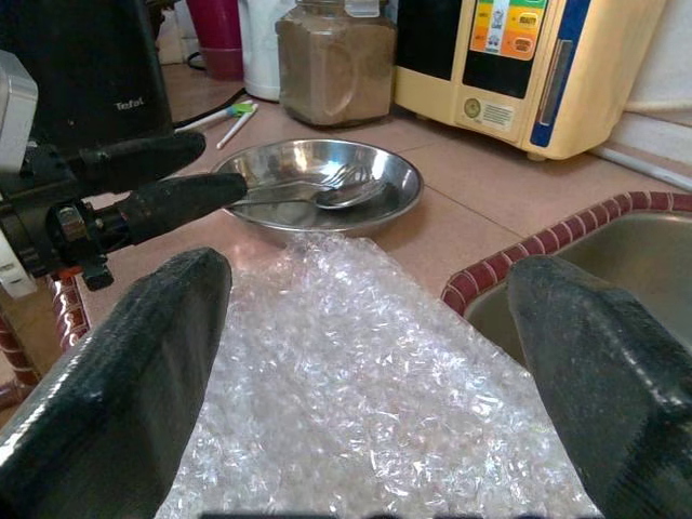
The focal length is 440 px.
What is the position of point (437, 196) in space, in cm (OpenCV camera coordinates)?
(8.1, -4.9, 37.0)

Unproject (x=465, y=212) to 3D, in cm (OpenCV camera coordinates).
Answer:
(9.9, -3.3, 34.9)

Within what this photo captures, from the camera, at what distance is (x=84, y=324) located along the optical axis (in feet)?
0.788

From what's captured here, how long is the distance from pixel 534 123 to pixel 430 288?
0.706 feet

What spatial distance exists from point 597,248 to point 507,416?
26.8cm

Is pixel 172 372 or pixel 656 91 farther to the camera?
pixel 656 91

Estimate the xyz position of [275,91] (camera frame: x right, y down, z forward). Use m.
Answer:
(-0.089, -0.214, 0.574)

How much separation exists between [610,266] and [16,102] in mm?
431

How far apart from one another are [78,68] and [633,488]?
1.446 feet

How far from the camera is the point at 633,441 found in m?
0.061

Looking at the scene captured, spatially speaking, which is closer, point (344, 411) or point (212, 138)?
point (344, 411)

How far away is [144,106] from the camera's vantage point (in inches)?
16.01

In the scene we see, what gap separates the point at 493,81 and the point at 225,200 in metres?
0.286

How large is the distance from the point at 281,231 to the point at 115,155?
102 mm

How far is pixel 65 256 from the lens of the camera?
196mm

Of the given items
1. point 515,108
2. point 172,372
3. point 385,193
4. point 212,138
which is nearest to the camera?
point 172,372

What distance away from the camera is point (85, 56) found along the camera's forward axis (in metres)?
0.362

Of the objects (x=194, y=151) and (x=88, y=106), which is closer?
(x=194, y=151)

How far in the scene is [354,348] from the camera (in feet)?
0.609

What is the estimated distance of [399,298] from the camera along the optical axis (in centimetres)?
19.9

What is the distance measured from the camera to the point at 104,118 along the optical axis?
1.265 ft

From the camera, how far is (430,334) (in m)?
0.183

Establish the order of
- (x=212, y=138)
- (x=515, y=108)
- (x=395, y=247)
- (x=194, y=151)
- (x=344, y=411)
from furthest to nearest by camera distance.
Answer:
(x=212, y=138)
(x=515, y=108)
(x=395, y=247)
(x=194, y=151)
(x=344, y=411)
